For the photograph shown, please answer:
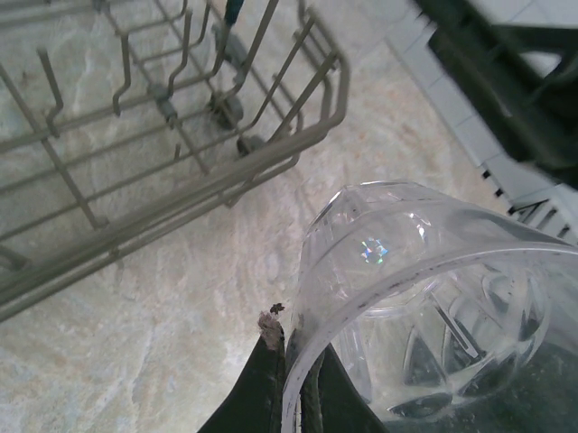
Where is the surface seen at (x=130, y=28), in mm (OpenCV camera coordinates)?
(-147, -177, 327)

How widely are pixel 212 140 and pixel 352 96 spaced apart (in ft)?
0.576

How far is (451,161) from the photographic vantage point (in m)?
0.431

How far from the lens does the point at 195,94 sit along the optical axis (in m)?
0.332

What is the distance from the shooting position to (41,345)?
0.785 feet

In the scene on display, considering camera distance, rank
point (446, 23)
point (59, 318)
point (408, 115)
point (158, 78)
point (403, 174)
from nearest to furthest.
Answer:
point (446, 23) < point (59, 318) < point (158, 78) < point (403, 174) < point (408, 115)

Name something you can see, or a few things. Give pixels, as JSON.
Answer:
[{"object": "clear cup", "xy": [424, 298]}]

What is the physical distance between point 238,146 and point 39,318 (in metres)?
0.200

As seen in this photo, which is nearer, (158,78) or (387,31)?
(158,78)

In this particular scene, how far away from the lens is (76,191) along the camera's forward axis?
0.896 feet

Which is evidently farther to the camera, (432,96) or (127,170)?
(432,96)

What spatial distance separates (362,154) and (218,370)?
25.6 cm

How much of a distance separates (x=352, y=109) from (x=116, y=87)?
23.9 cm

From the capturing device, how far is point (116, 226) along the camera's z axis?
0.429ft

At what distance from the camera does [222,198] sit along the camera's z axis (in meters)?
0.308

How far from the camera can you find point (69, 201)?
0.270 metres

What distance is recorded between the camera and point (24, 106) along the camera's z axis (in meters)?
0.276

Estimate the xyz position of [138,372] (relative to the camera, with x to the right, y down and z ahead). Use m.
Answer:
(-0.109, 0.112, 0.255)
